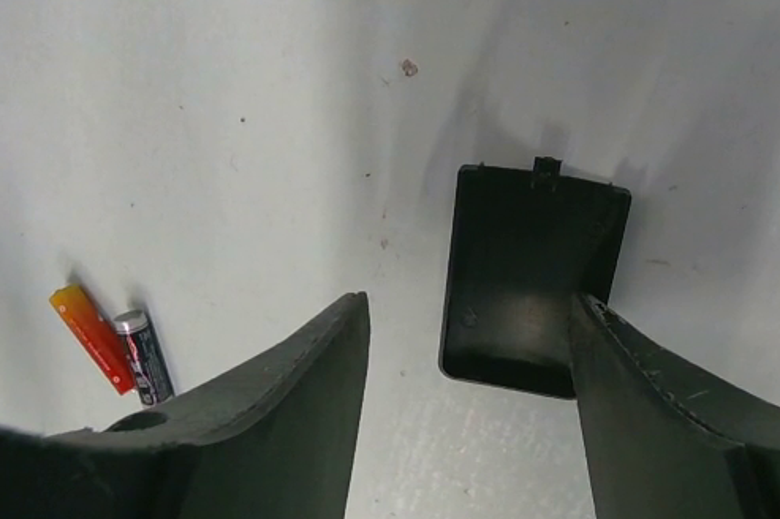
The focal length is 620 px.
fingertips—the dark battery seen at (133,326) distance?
12.9 centimetres
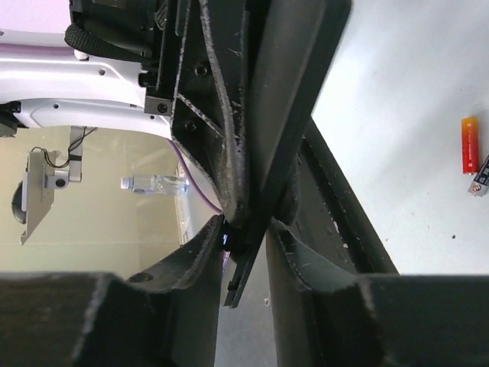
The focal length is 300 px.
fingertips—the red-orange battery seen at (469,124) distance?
19.5 centimetres
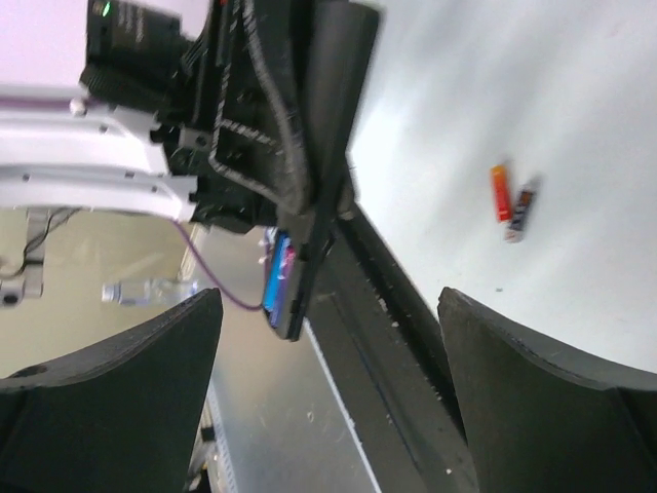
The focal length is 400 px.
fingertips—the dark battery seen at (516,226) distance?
19.4 centimetres
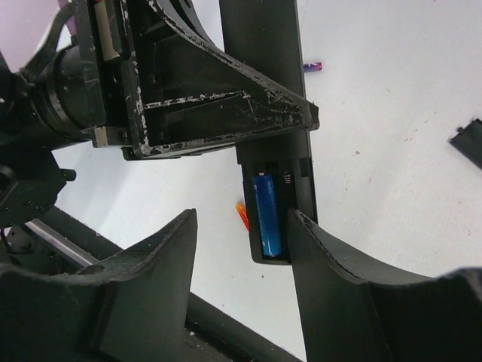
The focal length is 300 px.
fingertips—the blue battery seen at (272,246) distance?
2.1 centimetres
